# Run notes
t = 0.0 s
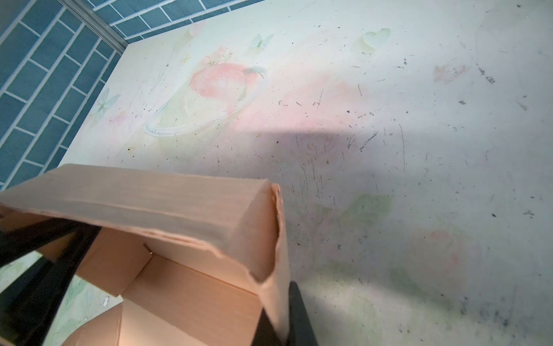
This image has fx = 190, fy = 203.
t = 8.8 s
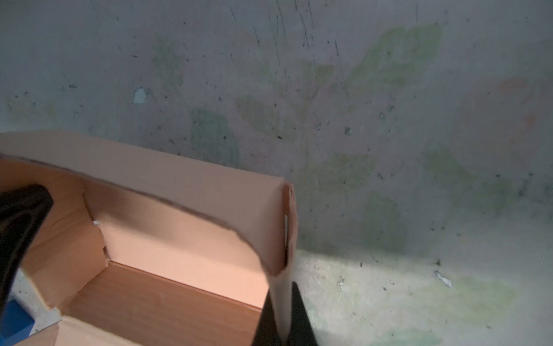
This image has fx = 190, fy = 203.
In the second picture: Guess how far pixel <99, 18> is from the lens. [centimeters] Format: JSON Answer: {"answer_cm": 14.0}
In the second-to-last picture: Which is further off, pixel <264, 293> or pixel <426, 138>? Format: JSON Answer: {"answer": "pixel <426, 138>"}
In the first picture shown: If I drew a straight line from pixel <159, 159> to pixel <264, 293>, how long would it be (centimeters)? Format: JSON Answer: {"answer_cm": 35.9}
